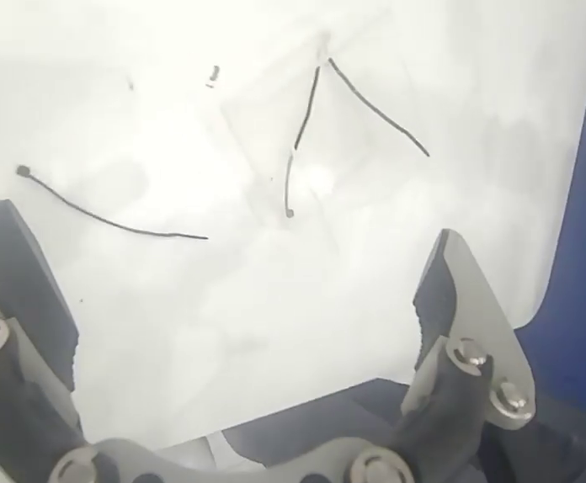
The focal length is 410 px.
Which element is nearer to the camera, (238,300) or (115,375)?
(115,375)

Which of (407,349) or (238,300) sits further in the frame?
(407,349)

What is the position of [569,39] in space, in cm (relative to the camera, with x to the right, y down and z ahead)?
(30.3, -22.0, 45.1)

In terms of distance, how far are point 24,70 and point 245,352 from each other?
7.53 inches

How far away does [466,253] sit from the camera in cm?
12.0

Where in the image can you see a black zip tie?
(101, 220)

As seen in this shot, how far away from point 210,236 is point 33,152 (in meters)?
0.096

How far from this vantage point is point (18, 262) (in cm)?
8.6

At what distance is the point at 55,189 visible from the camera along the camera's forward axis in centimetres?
16.0

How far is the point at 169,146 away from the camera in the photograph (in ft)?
0.619

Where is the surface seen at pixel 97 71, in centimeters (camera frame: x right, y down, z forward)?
(-8.4, -7.3, 15.9)

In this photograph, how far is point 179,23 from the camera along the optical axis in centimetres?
17.7

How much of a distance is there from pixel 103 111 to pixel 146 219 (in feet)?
0.177

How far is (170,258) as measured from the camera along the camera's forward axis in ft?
0.668

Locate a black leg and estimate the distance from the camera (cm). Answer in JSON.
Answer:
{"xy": [364, 100], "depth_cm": 27.0}

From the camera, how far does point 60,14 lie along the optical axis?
144mm

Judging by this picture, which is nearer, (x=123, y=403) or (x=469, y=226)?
(x=123, y=403)

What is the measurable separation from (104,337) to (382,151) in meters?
0.218

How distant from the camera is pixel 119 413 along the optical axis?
0.204 meters
